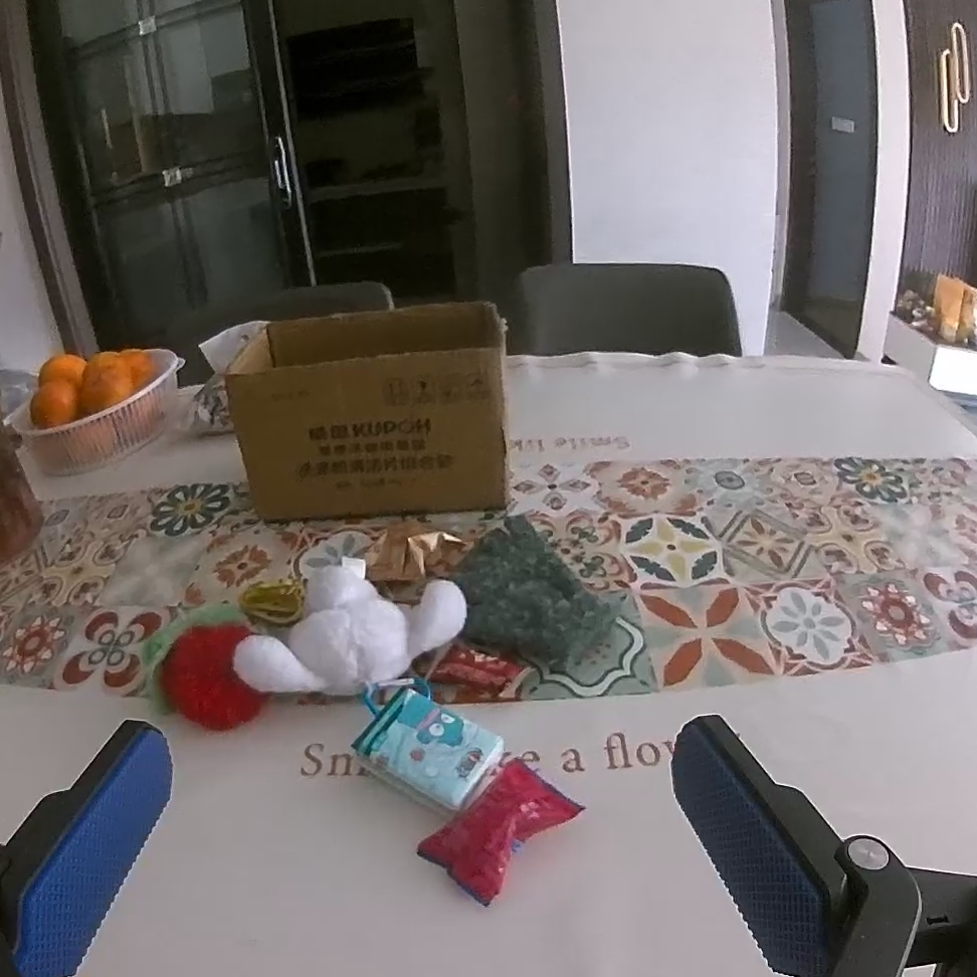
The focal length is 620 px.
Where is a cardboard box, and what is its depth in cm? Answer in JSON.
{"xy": [368, 413], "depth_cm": 49.6}
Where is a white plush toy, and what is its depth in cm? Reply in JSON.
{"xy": [357, 640], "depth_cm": 37.9}
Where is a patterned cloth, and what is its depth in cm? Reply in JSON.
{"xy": [742, 572], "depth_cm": 45.3}
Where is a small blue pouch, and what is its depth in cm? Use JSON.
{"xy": [412, 744], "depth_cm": 33.5}
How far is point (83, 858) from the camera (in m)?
0.074
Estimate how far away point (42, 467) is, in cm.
72.7
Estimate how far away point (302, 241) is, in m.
1.586
